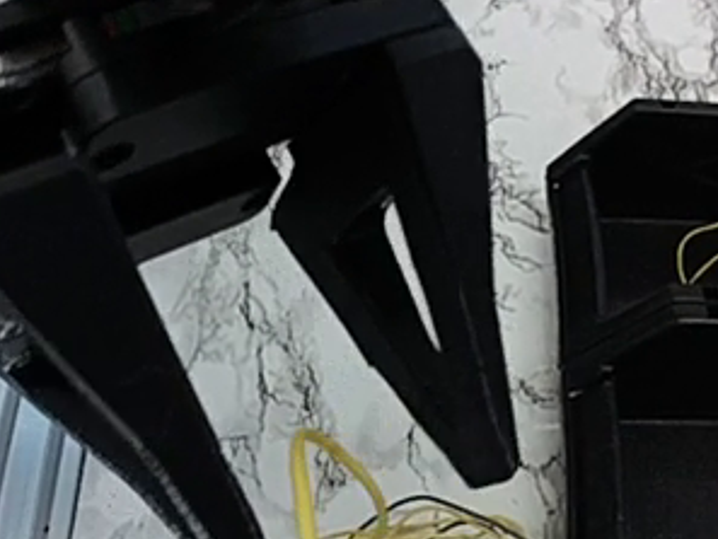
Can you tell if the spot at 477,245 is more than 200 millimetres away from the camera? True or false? False.
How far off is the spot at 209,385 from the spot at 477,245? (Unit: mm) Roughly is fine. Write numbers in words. Two hundred seventy-three millimetres.
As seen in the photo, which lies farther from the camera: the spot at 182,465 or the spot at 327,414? The spot at 327,414.
